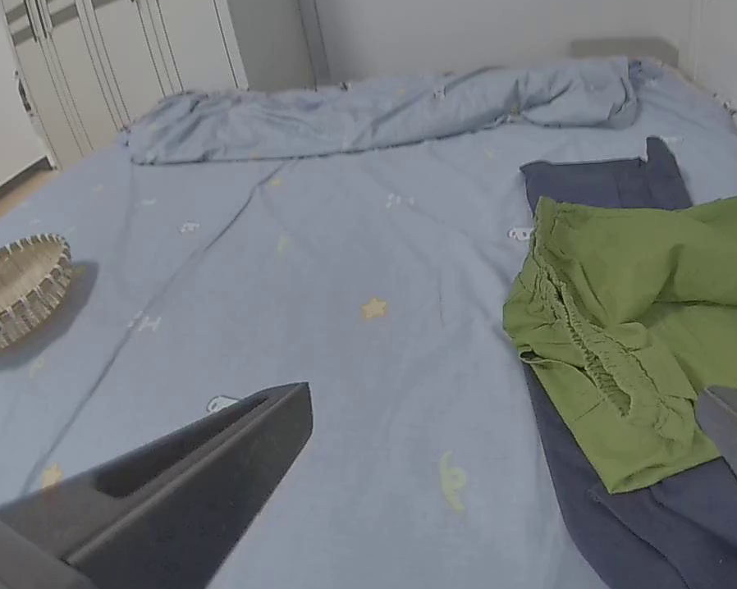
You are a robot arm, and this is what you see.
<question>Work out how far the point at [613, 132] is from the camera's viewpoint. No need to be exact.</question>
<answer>About 71 cm</answer>
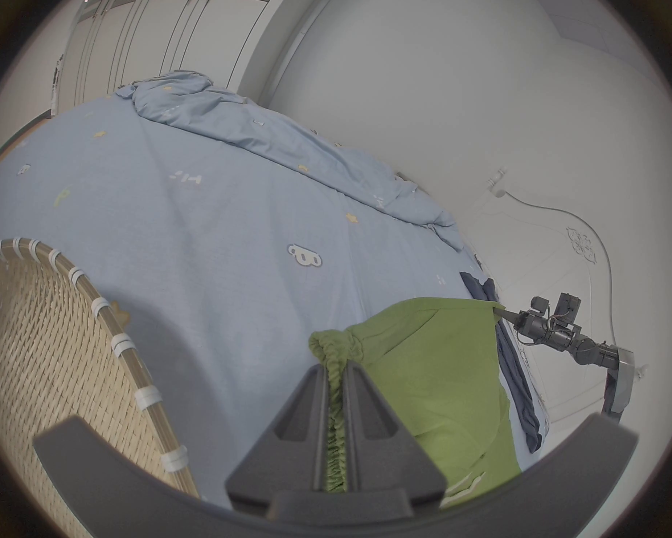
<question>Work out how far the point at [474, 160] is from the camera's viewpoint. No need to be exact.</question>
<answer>About 115 cm</answer>
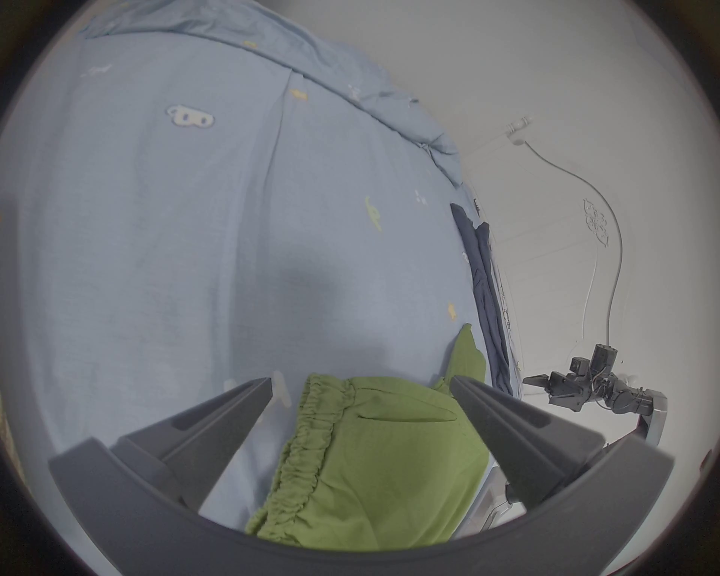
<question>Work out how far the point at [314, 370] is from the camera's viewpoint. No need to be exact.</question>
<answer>About 13 cm</answer>
